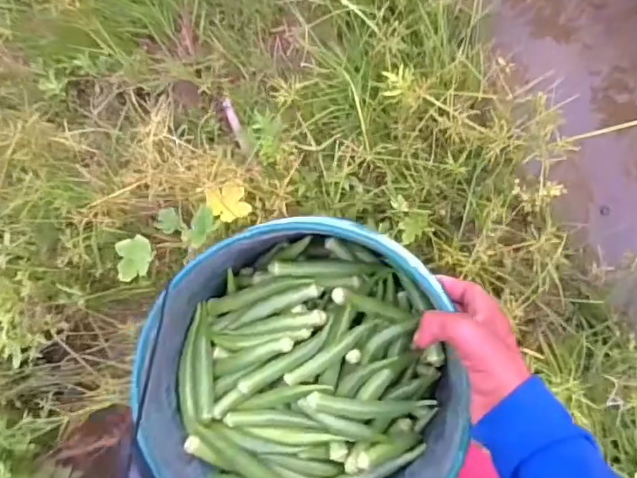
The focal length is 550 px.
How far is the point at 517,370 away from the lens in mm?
399

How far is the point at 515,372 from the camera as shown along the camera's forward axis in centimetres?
39.9

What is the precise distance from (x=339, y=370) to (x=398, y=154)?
1.831 feet

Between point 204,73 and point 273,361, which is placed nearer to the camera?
point 273,361

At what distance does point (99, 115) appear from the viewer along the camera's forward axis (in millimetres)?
1293

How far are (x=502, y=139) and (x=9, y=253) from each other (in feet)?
3.287

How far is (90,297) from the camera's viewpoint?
130.1 centimetres

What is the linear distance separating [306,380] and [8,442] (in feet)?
3.205

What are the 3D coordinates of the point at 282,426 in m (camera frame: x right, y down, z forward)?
(-0.035, 0.185, 0.547)

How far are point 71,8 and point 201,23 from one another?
273 millimetres

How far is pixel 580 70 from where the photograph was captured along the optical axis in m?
1.453

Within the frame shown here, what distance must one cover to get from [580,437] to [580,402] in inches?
18.18

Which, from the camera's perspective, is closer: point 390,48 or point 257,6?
point 390,48

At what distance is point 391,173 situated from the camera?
1017 mm

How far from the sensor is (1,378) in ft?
4.116

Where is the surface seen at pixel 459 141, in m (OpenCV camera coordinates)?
(0.236, -0.164, 0.920)

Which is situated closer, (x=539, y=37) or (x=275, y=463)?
(x=275, y=463)

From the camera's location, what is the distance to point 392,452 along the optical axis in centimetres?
54.2

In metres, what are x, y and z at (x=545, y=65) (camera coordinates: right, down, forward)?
(0.623, -0.478, 1.502)

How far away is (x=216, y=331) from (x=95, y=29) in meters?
0.954

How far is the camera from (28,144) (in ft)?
3.752

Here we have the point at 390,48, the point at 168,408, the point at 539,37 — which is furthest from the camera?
the point at 539,37

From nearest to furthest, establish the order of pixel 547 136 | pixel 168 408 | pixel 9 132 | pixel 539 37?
pixel 168 408, pixel 547 136, pixel 9 132, pixel 539 37
